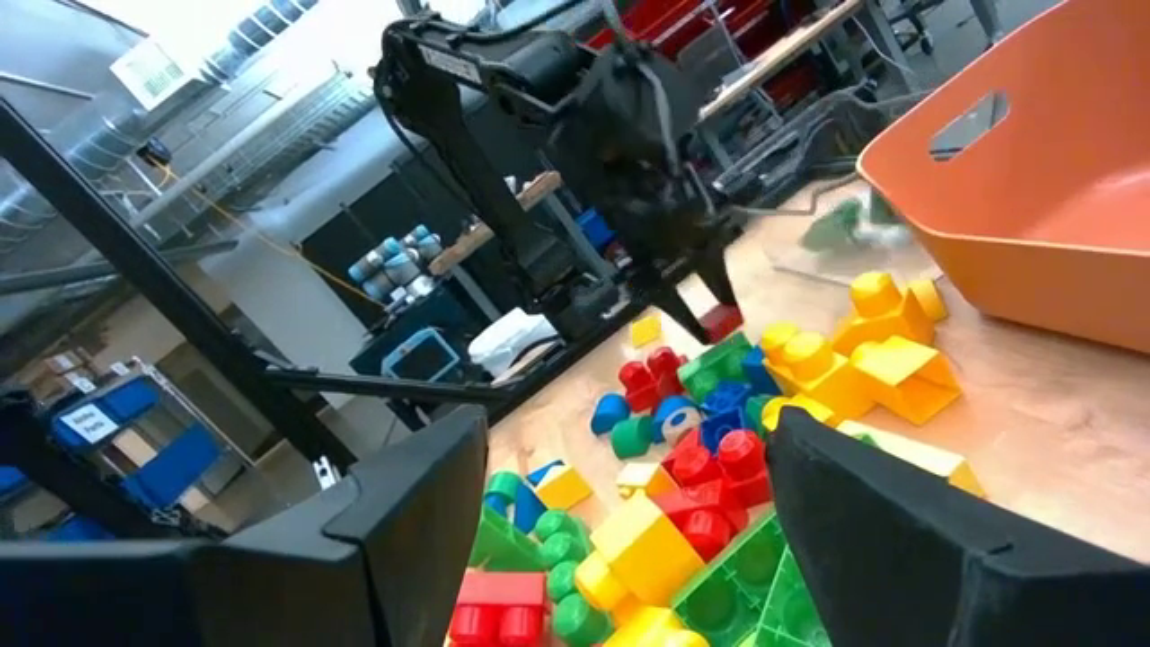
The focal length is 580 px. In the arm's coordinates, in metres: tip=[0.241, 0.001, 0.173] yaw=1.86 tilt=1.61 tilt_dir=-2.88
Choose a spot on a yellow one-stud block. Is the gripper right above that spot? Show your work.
Yellow one-stud block: at (904, 367)
Going straight down, the gripper lands: below the image
Error right in the image ~ 0.089 m
Error up in the image ~ 0.200 m
Image right, in the arm's axes = (cos(yaw), sin(yaw)) = (cos(1.86), sin(1.86)) = (-0.285, 0.958)
Image up, in the arm's axes = (-sin(yaw), cos(yaw)) = (-0.958, -0.285)
Move = error right * image right + error up * image up = 0.089 * (-0.285, 0.958) + 0.200 * (-0.958, -0.285) = (-0.217, 0.028) m
Goal = tip + move = (0.241, 0.001) + (-0.217, 0.028) = (0.024, 0.029) m
Distance to move = sqrt((-0.217)**2 + 0.028**2) = 0.219 m
Lined up (within 0.02 m)? 0.219 >= 0.02, so no
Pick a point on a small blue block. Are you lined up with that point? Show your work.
Small blue block: at (613, 412)
Going straight down, the gripper lands: below the image
Error right in the image ~ -0.105 m
Error up in the image ~ 0.397 m
Image right, in the arm's axes = (cos(yaw), sin(yaw)) = (cos(1.86), sin(1.86)) = (-0.285, 0.958)
Image up, in the arm's axes = (-sin(yaw), cos(yaw)) = (-0.958, -0.285)
Move = error right * image right + error up * image up = -0.105 * (-0.285, 0.958) + 0.397 * (-0.958, -0.285) = (-0.350, -0.214) m
Goal = tip + move = (0.241, 0.001) + (-0.350, -0.214) = (-0.109, -0.213) m
Distance to move = sqrt((-0.350)**2 + (-0.214)**2) = 0.410 m
Lined up (within 0.02 m)? 0.410 >= 0.02, so no
